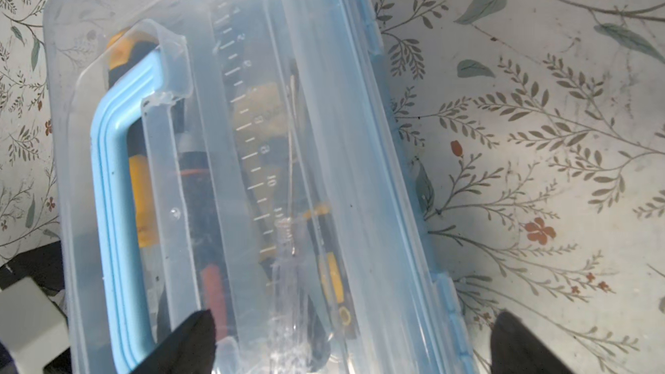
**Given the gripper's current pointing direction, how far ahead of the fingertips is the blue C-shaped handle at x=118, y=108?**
Approximately 7.7 cm.

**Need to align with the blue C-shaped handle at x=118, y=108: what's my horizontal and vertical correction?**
Left by 10.0 cm / up by 3.3 cm.

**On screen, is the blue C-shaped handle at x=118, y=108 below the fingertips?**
No.

